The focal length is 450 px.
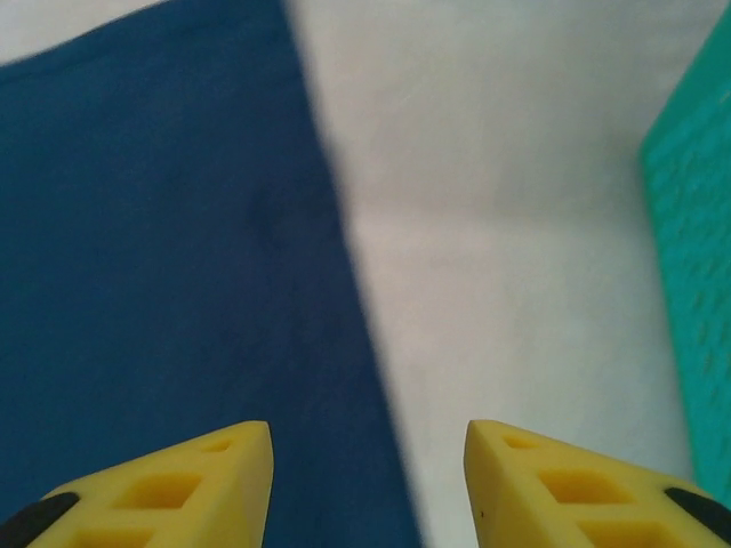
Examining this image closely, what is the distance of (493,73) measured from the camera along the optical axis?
0.705 feet

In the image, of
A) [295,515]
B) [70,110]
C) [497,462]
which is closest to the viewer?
[497,462]

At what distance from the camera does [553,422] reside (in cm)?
19.4

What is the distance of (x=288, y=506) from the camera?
0.19m

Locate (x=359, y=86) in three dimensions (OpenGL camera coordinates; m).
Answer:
(0.000, 0.091, -0.215)

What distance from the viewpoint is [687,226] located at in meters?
0.17

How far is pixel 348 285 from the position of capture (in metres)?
0.20

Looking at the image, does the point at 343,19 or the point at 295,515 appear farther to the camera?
the point at 343,19

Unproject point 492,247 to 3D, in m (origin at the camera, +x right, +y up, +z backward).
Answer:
(0.060, 0.013, -0.204)

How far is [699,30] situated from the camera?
217mm

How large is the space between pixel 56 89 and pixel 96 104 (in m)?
0.02

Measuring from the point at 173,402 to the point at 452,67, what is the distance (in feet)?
0.66

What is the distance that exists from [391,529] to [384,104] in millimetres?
190

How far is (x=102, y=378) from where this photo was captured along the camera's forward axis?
19.5cm

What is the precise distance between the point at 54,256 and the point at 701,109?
26.4cm

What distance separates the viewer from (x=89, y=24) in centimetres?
22.0

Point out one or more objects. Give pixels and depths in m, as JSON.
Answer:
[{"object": "shirt", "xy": [160, 228], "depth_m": 0.203}]

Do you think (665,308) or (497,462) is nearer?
(497,462)
